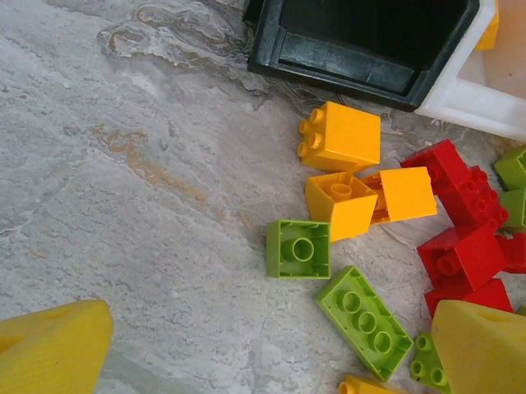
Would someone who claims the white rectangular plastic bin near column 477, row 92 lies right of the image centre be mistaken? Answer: No
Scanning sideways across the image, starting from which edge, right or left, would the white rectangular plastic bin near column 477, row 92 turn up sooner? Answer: Right
